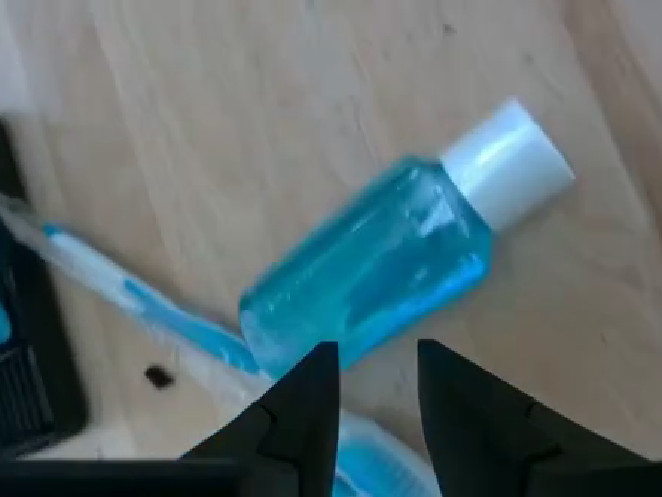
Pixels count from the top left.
What left-right and up-down translation of the end effector aligns it with the small blue bottle seen at (396,255), leaving depth alone? In m, please. Number only. Count right and down as positive.
(+0.01, -0.02)

Calculate the tool-frame translation, excluding approach, that aligns the gripper with the white cap. In m, please. Number only. Count right and down as positive.
(+0.03, -0.04)

Along the viewing direction, how far away is the small blue bottle seen at (396,255)? In m, please. Number only.
0.12

